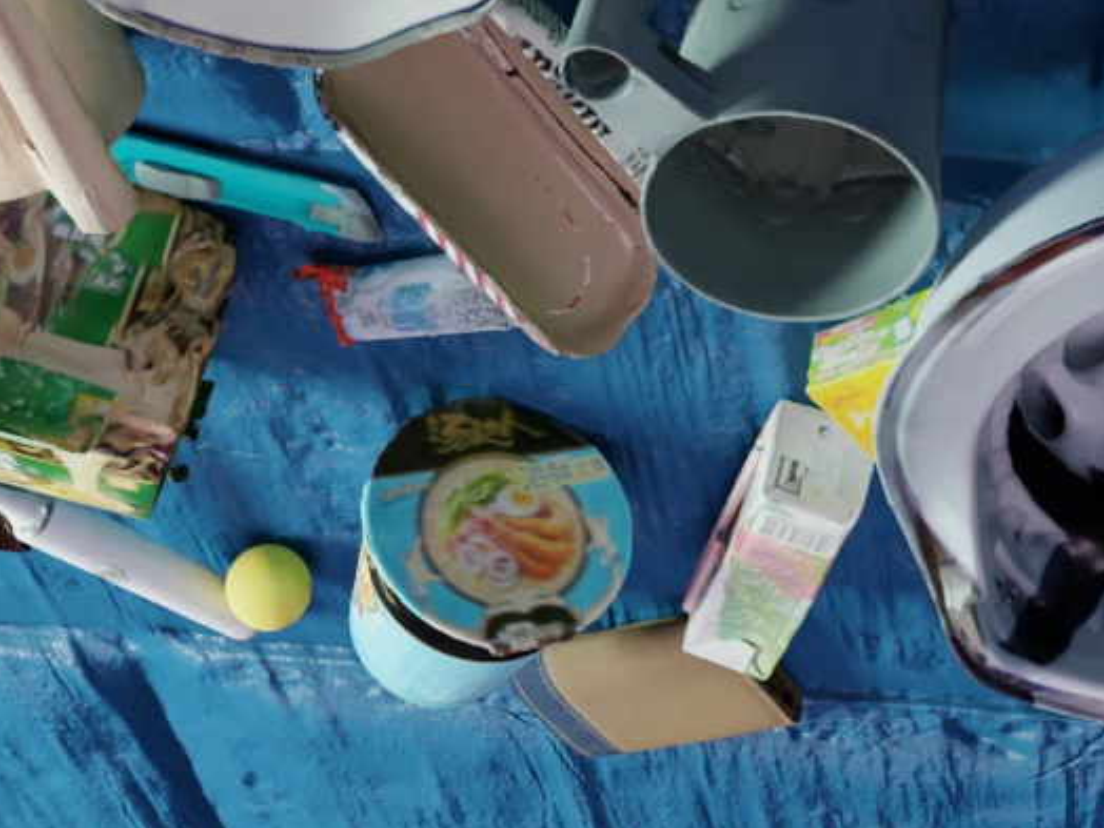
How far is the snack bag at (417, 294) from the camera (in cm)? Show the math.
Edges: (294, 273), (512, 327)
Actual span ~ 8.5 cm
Apparent span = sqrt((512 - 294)**2 + (327 - 273)**2) = 225 px
Focal length ~ 1930 px
Depth = focal length * actual span / apparent span = 1930 * 8.5 / 225 = 72.9 cm
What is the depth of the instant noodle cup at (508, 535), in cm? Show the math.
Edges: (469, 397), (469, 703)
Actual span ~ 12.9 cm
Apparent span = 703 - 397 = 306 px
Depth = focal length * actual span / apparent span = 1930 * 12.9 / 306 = 81.4 cm
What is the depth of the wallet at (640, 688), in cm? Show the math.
Edges: (529, 705), (781, 668)
Actual span ~ 11.9 cm
Apparent span = sqrt((781 - 529)**2 + (705 - 668)**2) = 255 px
Depth = focal length * actual span / apparent span = 1930 * 11.9 / 255 = 90.1 cm
